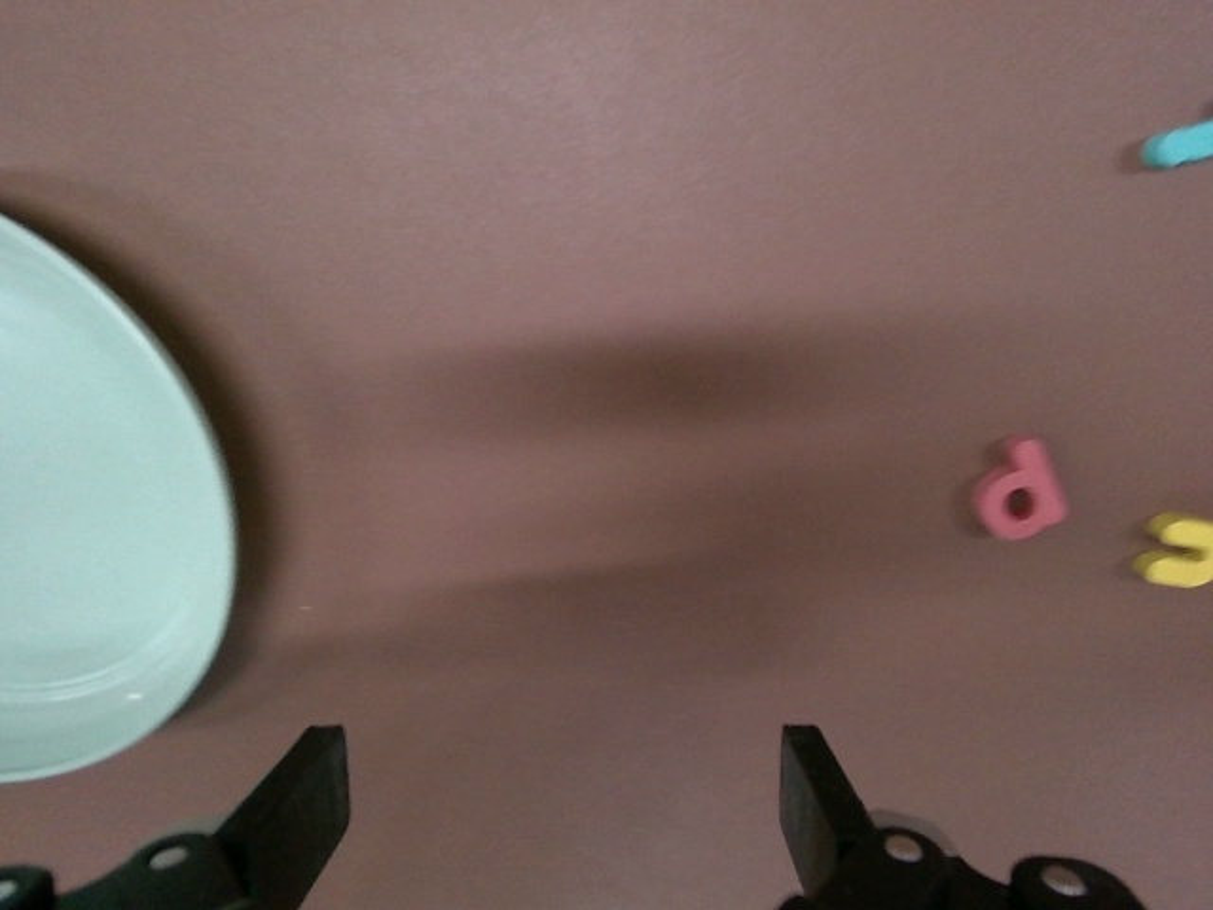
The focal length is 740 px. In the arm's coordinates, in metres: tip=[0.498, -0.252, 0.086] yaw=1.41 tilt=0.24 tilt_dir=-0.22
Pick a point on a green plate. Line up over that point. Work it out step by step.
Green plate: pixel (95, 569)
Going straight down, the gripper lands at: (585, 555)
Offset right in the image ~ -0.167 m
Offset up in the image ~ 0.000 m
Image right, in the arm's axes = (cos(yaw), sin(yaw)) = (cos(1.41), sin(1.41)) = (0.160, 0.987)
Image up, in the arm's axes = (-sin(yaw), cos(yaw)) = (-0.987, 0.160)
Move = offset right * image right + offset up * image up = -0.167 * (0.160, 0.987) + 0.000 * (-0.987, 0.160) = (-0.027, -0.165) m
Goal = tip + move = (0.498, -0.252) + (-0.027, -0.165) = (0.471, -0.417) m
Length of the move = sqrt((-0.027)**2 + (-0.165)**2) = 0.167 m
Lined up before the move (within 0.02 m)? 0.167 >= 0.02, so no
